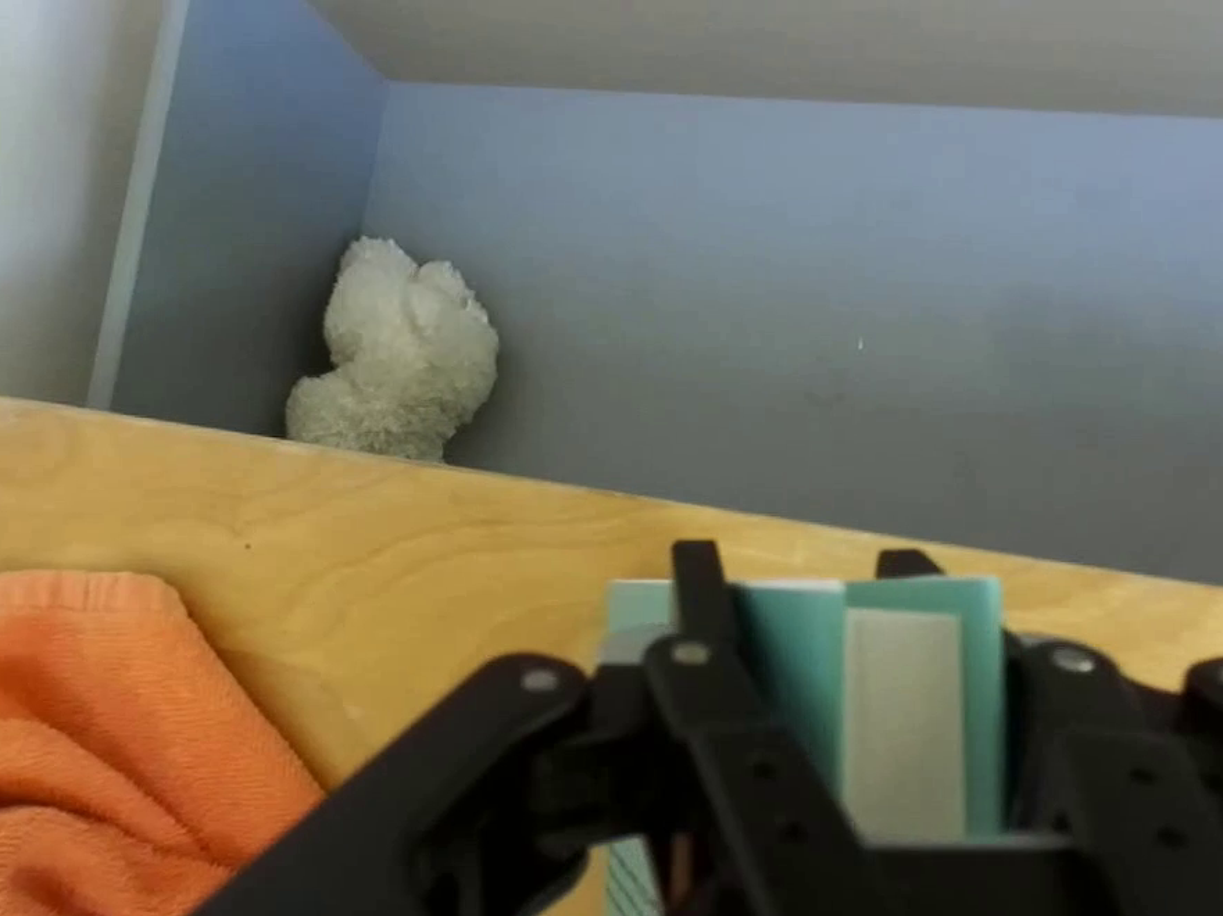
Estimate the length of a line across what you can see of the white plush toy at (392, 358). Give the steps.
Real span ≈ 8.4 cm
Endpoints: (326, 333), (488, 395)
Span in the image = √((488 − 326)² + (395 − 333)²) = 173 px
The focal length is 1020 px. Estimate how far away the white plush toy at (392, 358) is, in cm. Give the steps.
Distance = focal length × real span / span in the image = 1020 × 8.4 / 173 = 49.5 cm
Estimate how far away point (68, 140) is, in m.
0.497
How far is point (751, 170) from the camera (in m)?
0.516
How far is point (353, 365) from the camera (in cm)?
49.2
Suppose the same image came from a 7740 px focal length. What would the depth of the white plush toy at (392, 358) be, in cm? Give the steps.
Distance = focal length × real span / span in the image = 7740 × 8.4 / 173 = 375.8 cm
